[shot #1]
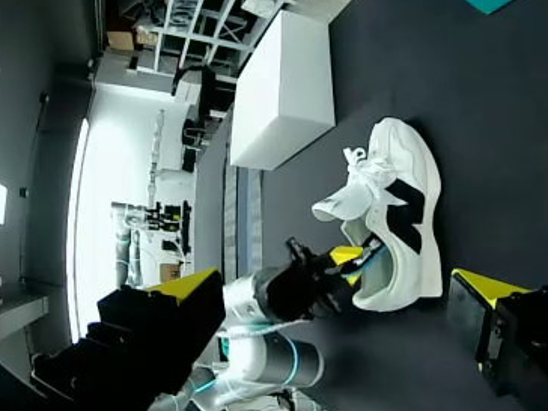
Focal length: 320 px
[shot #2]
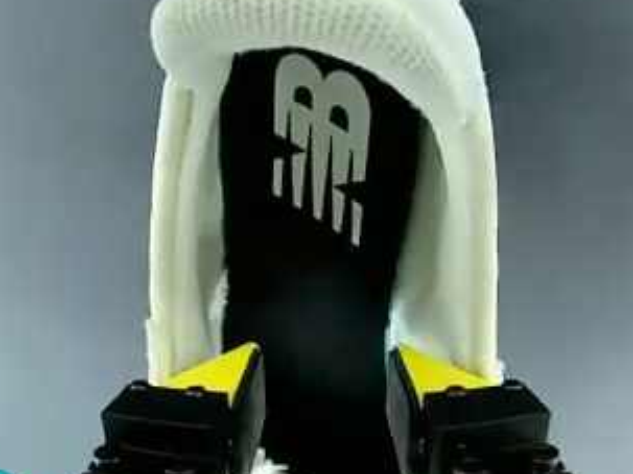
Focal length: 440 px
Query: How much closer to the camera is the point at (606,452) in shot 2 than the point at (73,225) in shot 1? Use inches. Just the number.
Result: 150.2
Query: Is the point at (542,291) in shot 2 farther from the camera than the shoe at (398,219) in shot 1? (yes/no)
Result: No
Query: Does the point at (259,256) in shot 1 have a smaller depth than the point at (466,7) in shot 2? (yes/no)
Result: No
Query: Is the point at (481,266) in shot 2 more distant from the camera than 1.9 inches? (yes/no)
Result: Yes
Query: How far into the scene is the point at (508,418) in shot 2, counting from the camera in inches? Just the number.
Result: 3.0
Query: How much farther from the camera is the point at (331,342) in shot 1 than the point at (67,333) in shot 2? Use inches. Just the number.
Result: 17.0
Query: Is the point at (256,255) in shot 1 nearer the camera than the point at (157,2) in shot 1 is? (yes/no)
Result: Yes
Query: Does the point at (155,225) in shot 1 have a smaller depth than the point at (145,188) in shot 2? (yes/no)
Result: No
